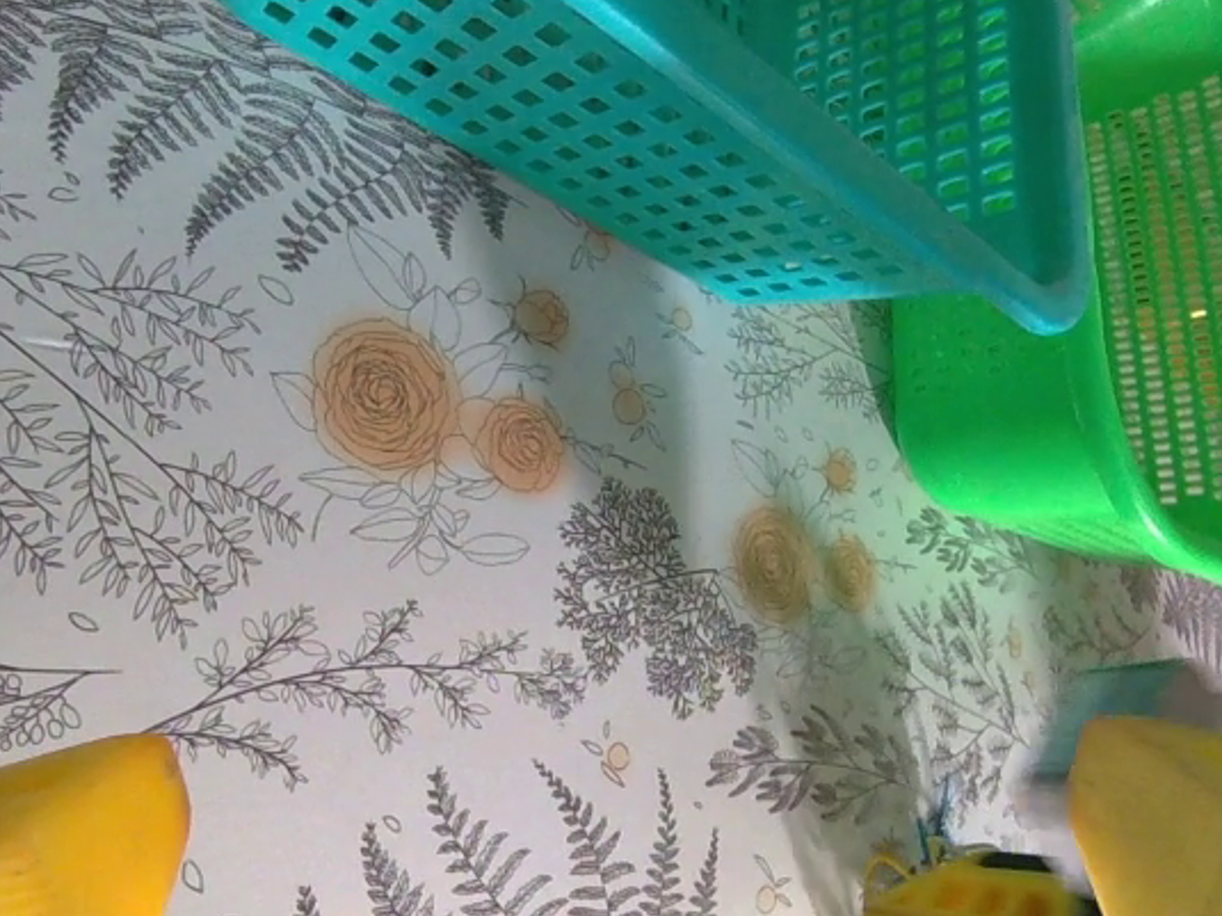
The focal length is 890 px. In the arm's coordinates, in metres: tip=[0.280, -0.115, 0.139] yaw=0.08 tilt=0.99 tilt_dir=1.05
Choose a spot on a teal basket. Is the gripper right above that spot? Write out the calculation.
Teal basket: pixel (695, 85)
Where the gripper would land: (237, 753)
Offset right in the image ≈ 0.033 m
Offset up in the image ≈ 0.115 m
Image right, in the arm's axes = (cos(yaw), sin(yaw)) = (cos(0.08), sin(0.08)) = (0.997, 0.080)
Image up, in the arm's axes = (-sin(yaw), cos(yaw)) = (-0.080, 0.997)
Move = offset right × image right + offset up × image up = 0.033 × (0.997, 0.080) + 0.115 × (-0.080, 0.997) = (0.024, 0.117) m
Goal = tip + move = (0.280, -0.115) + (0.024, 0.117) = (0.304, 0.002) m
Distance to move = √(0.024² + 0.117²) = 0.119 m
Lined up (within 0.02 m)? 0.119 ≥ 0.02, so no
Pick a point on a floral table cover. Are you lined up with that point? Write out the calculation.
Floral table cover: pixel (547, 617)
Where the gripper would land: (237, 753)
Offset right in the image ≈ 0.078 m
Offset up in the image ≈ 0.033 m
Image right, in the arm's axes = (cos(yaw), sin(yaw)) = (cos(0.08), sin(0.08)) = (0.997, 0.080)
Image up, in the arm's axes = (-sin(yaw), cos(yaw)) = (-0.080, 0.997)
Move = offset right × image right + offset up × image up = 0.078 × (0.997, 0.080) + 0.033 × (-0.080, 0.997) = (0.075, 0.039) m
Goal = tip + move = (0.280, -0.115) + (0.075, 0.039) = (0.355, -0.076) m
Distance to move = √(0.075² + 0.039²) = 0.085 m
Lined up (within 0.02 m)? 0.085 ≥ 0.02, so no
